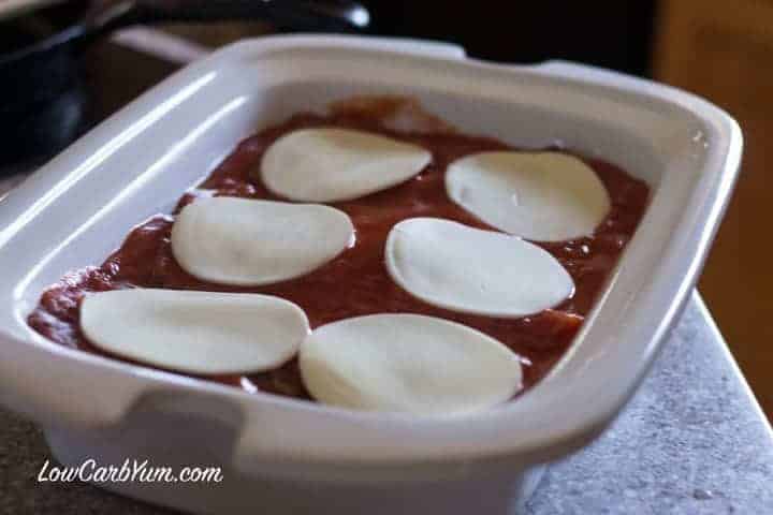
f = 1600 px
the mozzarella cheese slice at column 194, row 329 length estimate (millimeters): 80
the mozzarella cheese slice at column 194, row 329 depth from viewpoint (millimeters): 570
